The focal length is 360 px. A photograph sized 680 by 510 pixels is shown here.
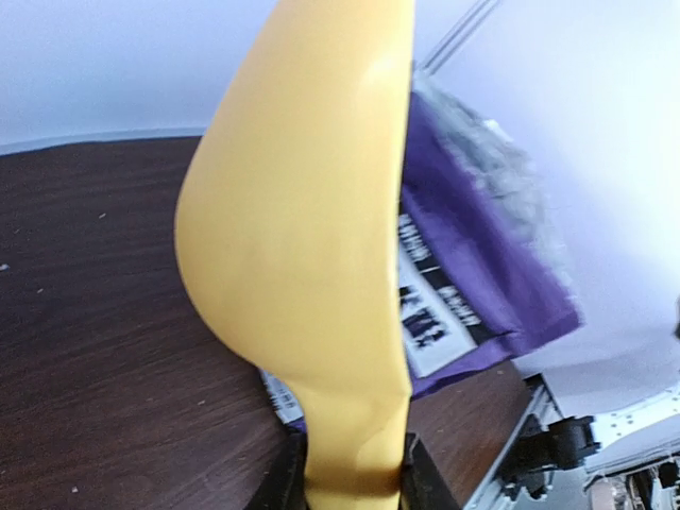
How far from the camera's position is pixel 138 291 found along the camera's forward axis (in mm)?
347

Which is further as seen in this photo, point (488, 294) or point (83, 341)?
point (83, 341)

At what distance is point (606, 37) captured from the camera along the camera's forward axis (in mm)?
464

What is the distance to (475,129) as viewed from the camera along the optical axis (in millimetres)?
247

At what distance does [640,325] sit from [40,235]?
974mm

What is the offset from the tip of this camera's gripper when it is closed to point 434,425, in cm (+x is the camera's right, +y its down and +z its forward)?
(12.3, 18.1, 38.7)

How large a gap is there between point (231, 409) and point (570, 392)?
0.715m

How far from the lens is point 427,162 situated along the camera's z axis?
20.3 centimetres

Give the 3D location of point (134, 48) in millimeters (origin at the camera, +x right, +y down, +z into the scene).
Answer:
(-278, -281, 347)

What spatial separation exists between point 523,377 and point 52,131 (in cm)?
101.5

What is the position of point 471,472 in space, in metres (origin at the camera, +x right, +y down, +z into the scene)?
(0.188, 0.319, 0.468)

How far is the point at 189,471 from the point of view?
282 millimetres

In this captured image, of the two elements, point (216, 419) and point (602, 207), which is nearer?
point (216, 419)

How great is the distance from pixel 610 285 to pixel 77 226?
2.870 ft

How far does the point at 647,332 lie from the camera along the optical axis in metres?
0.537

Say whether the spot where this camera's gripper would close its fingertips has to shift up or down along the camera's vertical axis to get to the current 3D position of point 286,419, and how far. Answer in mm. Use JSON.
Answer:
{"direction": "down", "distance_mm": 104}

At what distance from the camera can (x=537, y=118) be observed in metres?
0.610

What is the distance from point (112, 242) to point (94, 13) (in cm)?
28.1

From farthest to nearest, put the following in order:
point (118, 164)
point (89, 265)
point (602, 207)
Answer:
point (602, 207) > point (118, 164) > point (89, 265)

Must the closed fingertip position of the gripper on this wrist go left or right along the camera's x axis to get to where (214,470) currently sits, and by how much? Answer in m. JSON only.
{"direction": "left", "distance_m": 0.134}

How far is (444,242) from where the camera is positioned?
0.217m

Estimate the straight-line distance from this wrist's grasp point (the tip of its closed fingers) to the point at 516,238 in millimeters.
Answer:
148

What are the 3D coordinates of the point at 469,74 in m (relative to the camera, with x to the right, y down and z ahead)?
(0.263, -0.418, 0.679)

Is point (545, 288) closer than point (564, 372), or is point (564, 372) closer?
point (545, 288)

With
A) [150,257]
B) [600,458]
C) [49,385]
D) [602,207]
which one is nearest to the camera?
[49,385]

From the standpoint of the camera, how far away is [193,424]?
1.019 ft

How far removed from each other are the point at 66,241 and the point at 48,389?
16.8 cm
